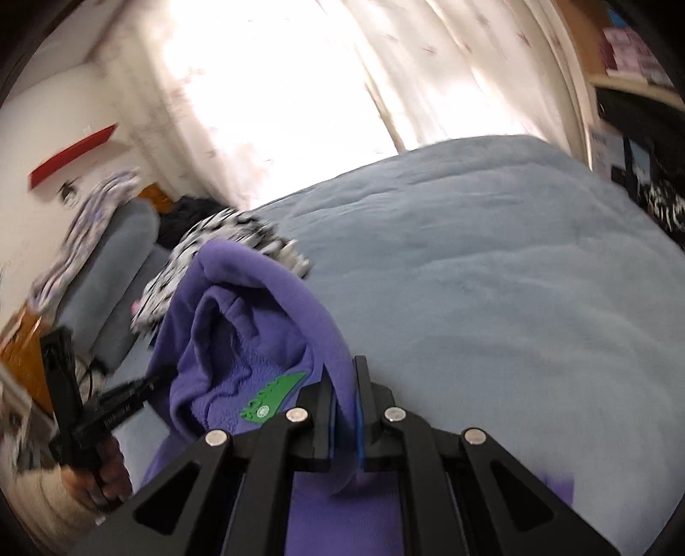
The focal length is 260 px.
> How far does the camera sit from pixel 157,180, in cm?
128.1 centimetres
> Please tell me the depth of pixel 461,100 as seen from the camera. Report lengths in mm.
734 millimetres
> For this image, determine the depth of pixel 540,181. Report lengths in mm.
417 millimetres
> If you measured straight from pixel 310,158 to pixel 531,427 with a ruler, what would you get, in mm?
1257 millimetres
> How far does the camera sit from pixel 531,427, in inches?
6.7 inches
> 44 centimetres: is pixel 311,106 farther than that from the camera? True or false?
true
